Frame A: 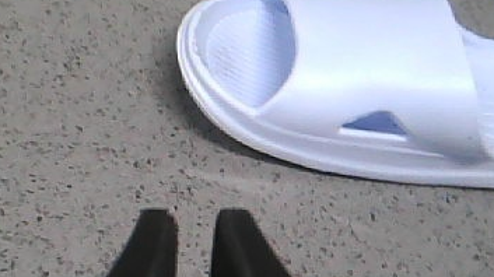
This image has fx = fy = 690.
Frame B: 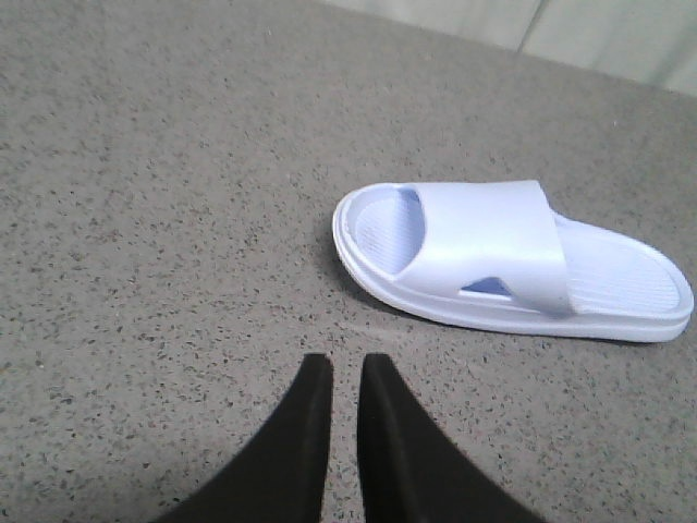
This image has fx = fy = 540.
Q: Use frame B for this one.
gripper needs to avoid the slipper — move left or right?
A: Left.
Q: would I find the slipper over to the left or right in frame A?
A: Right.
